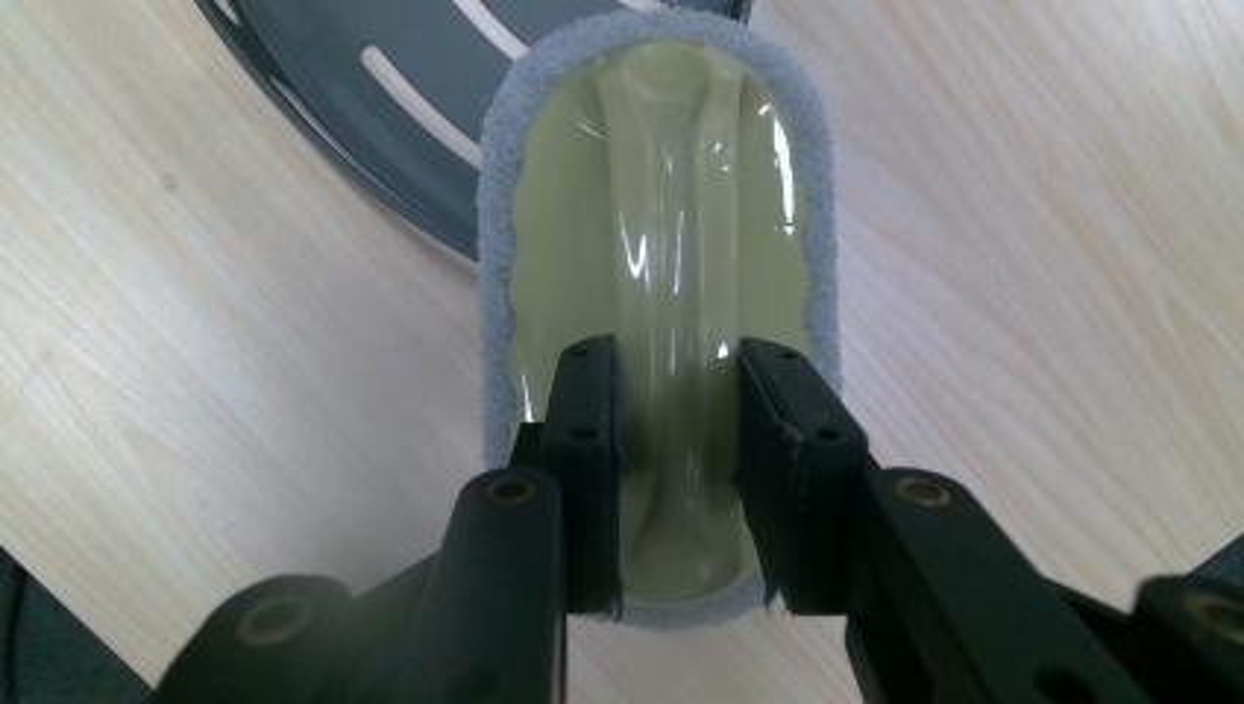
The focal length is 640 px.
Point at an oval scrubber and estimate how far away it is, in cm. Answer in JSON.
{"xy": [658, 198], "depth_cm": 10.0}
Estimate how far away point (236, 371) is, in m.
0.249
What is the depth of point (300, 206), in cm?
24.1
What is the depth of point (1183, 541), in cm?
28.2
